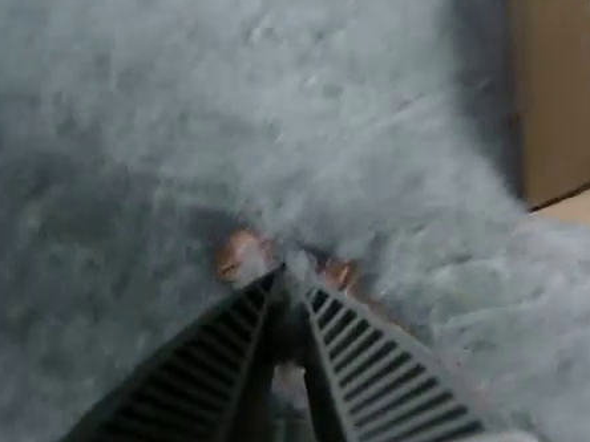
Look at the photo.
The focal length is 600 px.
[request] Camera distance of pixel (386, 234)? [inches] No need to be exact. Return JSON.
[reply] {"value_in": 8}
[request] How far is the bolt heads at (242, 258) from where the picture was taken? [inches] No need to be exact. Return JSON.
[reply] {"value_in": 7}
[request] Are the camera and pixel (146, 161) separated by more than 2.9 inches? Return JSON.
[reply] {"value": true}
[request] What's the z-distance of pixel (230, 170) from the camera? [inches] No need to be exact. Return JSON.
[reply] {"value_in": 7}
